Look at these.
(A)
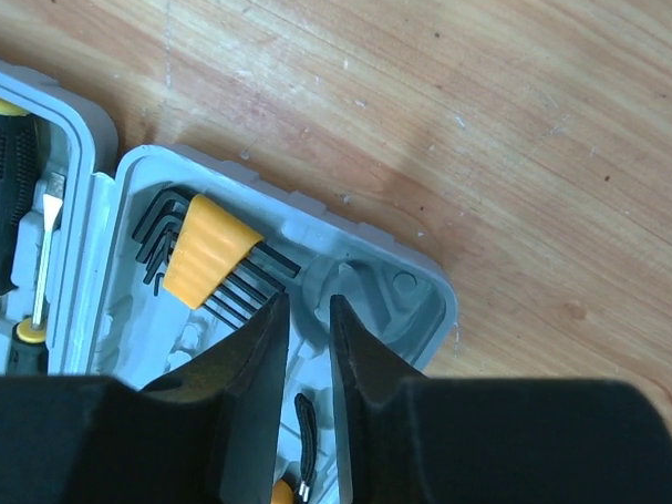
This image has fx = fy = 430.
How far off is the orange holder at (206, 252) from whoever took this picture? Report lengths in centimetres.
roughly 14.8 cm

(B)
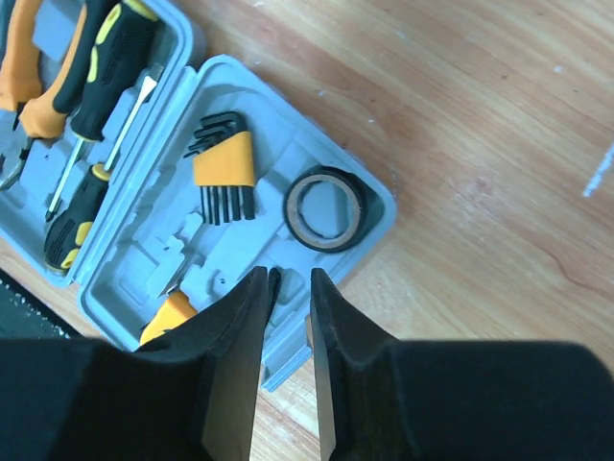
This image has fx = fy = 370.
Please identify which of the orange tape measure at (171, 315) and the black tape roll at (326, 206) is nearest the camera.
the black tape roll

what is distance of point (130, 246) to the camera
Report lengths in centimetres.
roughly 24.5 cm

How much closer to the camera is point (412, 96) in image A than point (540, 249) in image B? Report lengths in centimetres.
4.1 cm

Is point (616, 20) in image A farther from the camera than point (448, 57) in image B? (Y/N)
N

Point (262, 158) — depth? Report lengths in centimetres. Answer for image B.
roughly 20.5 cm

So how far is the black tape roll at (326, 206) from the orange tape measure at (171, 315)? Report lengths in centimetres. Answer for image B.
roughly 11.9 cm

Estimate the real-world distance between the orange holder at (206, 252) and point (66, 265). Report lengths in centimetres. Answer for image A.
roughly 6.0 cm

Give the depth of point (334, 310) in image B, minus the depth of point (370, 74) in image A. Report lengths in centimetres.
-3.8 cm

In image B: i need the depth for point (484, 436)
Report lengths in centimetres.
roughly 2.9 cm

